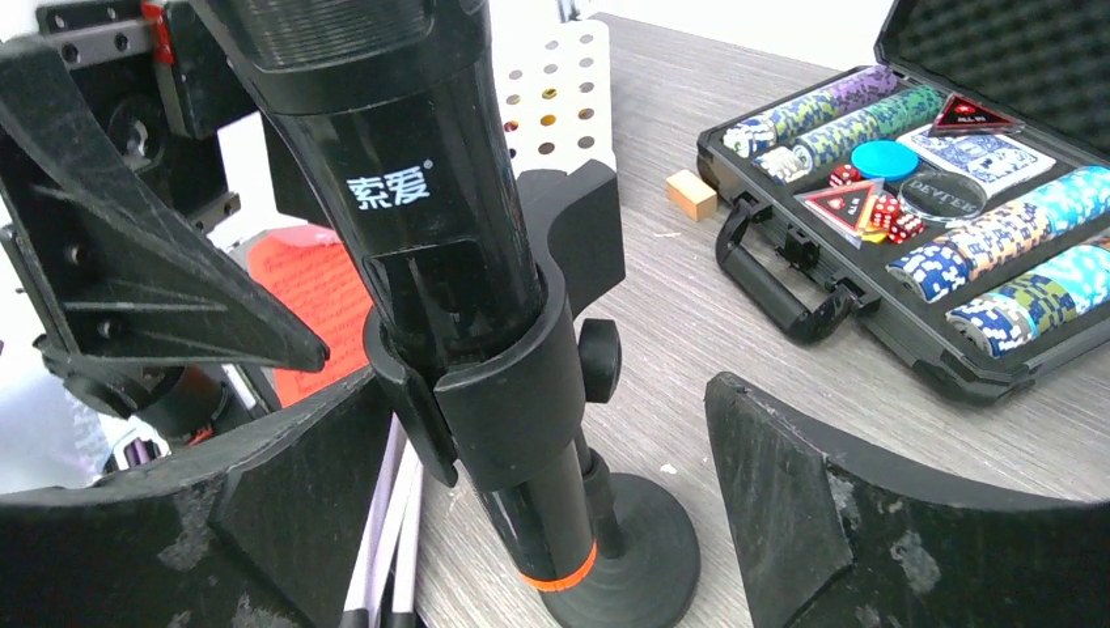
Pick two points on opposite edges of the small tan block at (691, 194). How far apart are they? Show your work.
True size ~ 5.7 cm
Opposite edges: (671, 176), (713, 214)
Size in the image = sqrt((713 - 671)**2 + (214 - 176)**2) = 57 px
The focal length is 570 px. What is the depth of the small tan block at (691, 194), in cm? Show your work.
Distance from the camera = focal length * true size / size in the image = 570 * 5.7 / 57 = 57.0 cm
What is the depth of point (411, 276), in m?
0.105
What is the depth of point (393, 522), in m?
0.391
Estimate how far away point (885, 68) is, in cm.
53.3
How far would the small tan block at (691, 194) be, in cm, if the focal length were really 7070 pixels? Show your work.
Distance from the camera = focal length * true size / size in the image = 7070 * 5.7 / 57 = 707.0 cm
